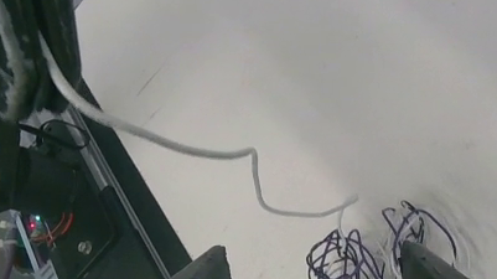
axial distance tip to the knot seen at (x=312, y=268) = 0.112 meters
